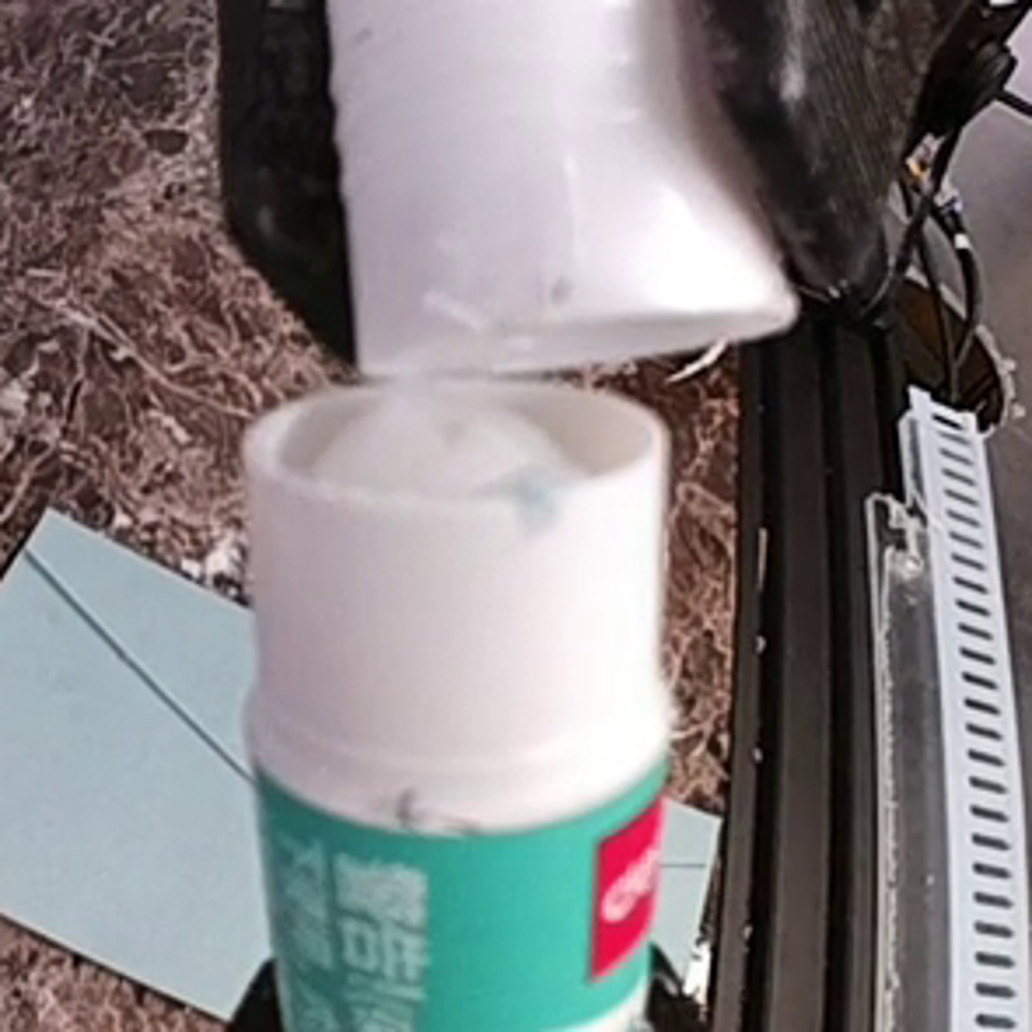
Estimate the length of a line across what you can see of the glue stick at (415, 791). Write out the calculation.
Real size ≈ 2.1 cm
Edge pixels: (261, 793), (659, 788)
Apparent size = √((659 − 261)² + (793 − 788)²) = 398 px
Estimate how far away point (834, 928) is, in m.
0.332
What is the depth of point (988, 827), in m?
0.368
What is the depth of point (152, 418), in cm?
36.3
